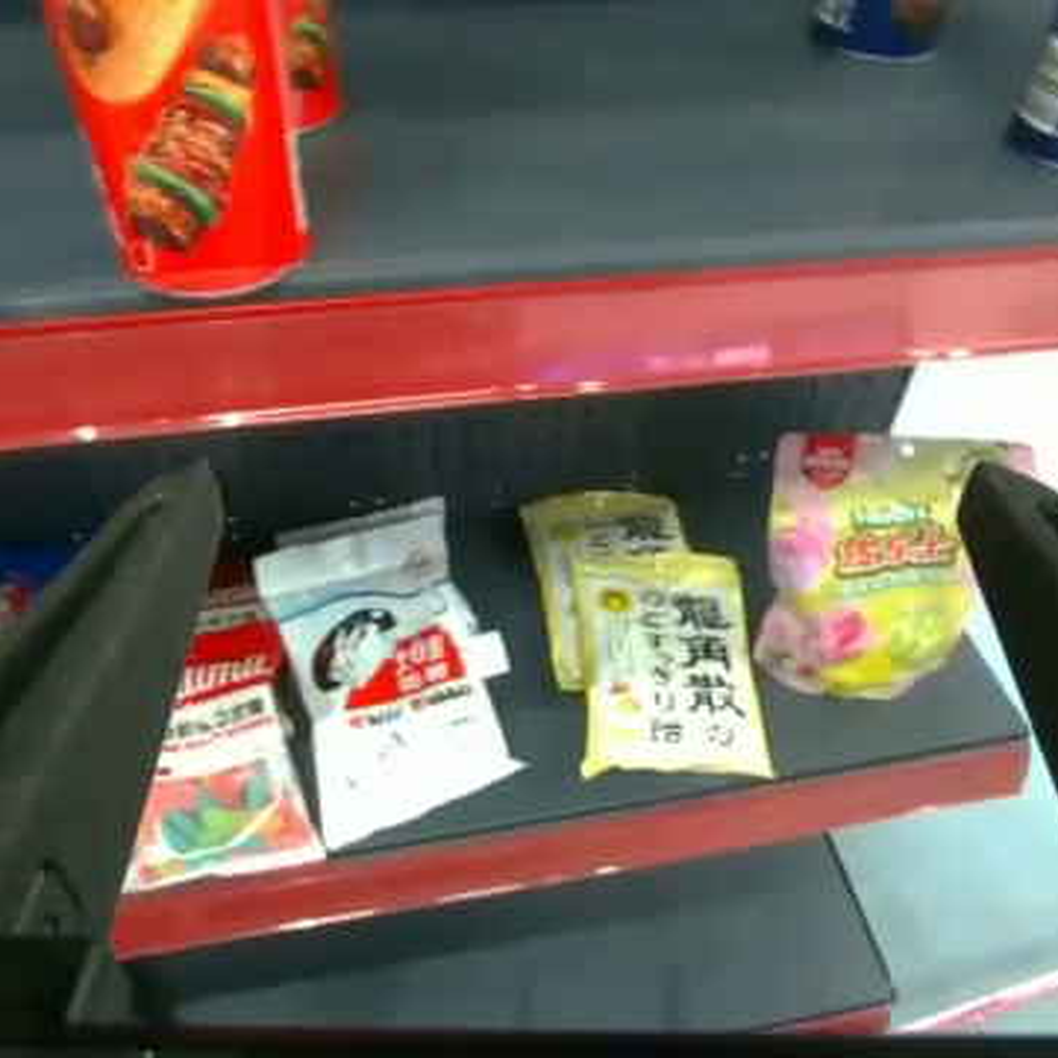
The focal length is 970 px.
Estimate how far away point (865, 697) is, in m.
0.736
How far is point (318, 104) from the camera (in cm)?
42.2
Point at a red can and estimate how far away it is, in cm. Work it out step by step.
Location: (171, 60)
Edges: (93, 153), (295, 127)
Apparent span = sqrt((295 - 93)^2 + (153 - 127)^2) = 204 px
Real span: about 6.0 cm
Distance from the camera = focal length * real span / apparent span = 970 * 6.0 / 204 = 28.5 cm
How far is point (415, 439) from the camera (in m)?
0.816
